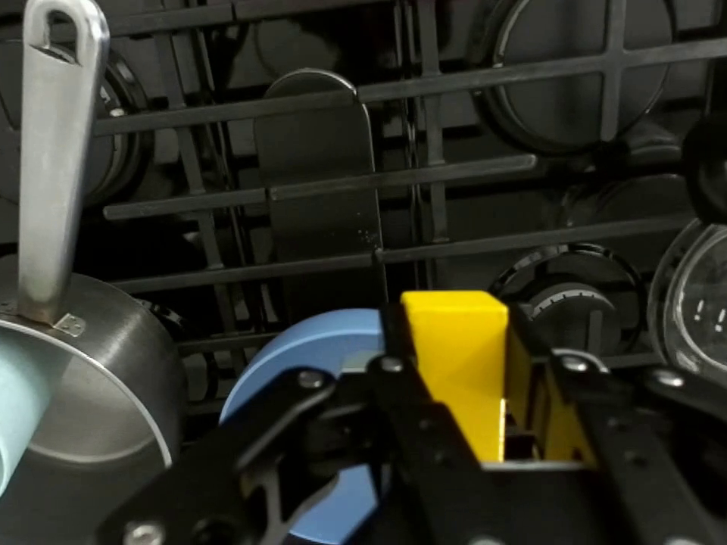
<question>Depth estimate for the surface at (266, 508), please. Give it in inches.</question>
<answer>~3.9 inches.</answer>
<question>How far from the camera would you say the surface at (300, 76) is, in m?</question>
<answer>~0.319 metres.</answer>
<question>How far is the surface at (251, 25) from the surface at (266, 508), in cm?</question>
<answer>~28.0 centimetres.</answer>
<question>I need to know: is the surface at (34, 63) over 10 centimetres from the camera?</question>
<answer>Yes.</answer>
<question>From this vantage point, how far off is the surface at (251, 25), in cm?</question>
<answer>~30.9 centimetres.</answer>
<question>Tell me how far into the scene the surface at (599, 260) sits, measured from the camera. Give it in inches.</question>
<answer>~15.1 inches.</answer>
